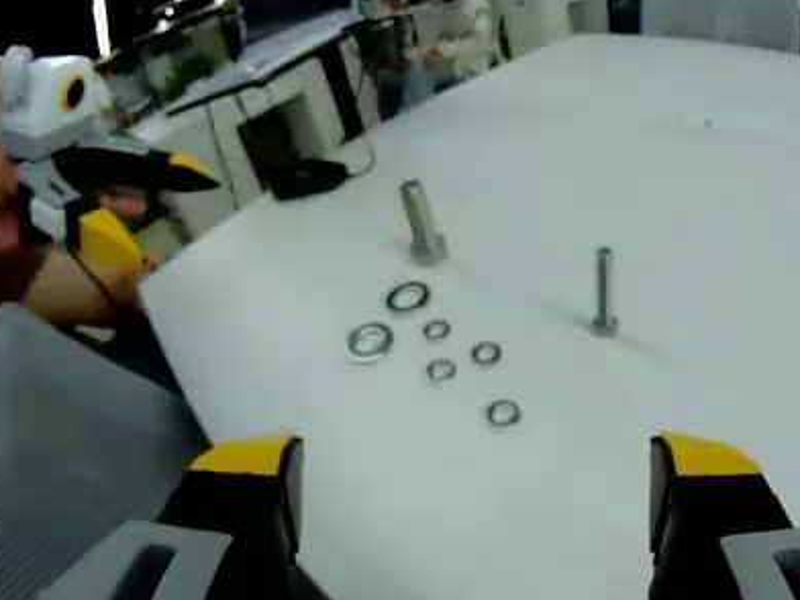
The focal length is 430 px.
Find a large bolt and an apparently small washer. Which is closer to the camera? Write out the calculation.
Large bolt: at (427, 241), depth ≈ 34.9 cm
Apparently small washer: at (486, 354), depth ≈ 26.6 cm
Depths: 26.6 < 34.9
Answer: apparently small washer
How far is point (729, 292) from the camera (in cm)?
25.5
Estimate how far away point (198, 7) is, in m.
3.809
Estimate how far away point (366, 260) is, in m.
0.382
